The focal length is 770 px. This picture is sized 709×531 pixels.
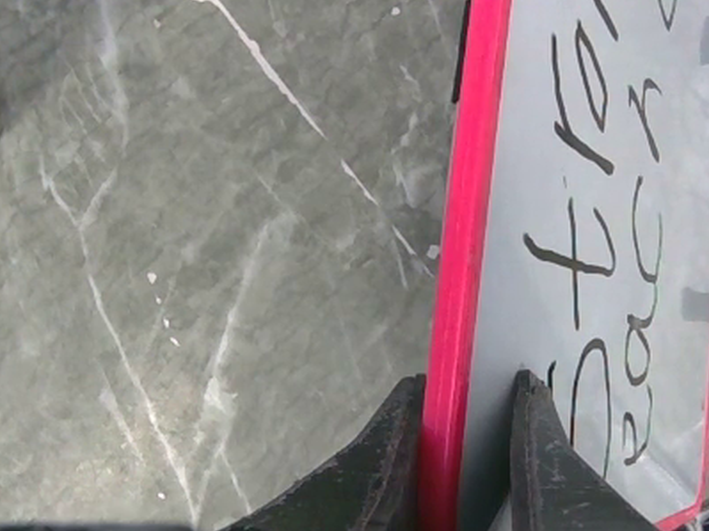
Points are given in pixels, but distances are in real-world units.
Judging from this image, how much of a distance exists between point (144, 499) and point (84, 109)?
172 mm

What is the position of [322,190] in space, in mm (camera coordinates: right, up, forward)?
(-13, 35, 375)

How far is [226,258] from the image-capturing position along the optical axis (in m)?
0.366

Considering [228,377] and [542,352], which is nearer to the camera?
[542,352]

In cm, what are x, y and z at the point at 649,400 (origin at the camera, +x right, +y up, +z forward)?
(9.3, -4.3, 23.0)

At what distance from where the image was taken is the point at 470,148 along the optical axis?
12.5 cm

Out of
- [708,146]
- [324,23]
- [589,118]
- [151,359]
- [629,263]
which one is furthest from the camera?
[324,23]

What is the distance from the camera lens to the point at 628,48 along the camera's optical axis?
20.5 cm

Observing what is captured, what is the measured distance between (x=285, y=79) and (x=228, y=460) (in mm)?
178

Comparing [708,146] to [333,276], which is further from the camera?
[333,276]

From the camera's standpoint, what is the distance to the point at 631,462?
0.214 m

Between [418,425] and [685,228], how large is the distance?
193 millimetres

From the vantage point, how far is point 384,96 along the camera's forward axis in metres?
0.385

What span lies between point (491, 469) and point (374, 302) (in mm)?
248

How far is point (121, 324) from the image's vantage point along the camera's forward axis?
14.04 inches

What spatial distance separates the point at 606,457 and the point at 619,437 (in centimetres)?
1.2

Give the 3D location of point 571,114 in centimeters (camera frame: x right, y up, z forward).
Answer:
(4.7, 3.3, 16.4)

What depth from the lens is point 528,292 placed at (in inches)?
5.59

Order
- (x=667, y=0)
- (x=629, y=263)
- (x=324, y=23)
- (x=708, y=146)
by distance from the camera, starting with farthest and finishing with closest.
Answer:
(x=324, y=23), (x=708, y=146), (x=667, y=0), (x=629, y=263)

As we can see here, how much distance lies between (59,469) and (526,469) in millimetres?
296

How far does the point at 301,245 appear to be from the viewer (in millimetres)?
371

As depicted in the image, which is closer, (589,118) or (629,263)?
(589,118)

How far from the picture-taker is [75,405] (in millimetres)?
350
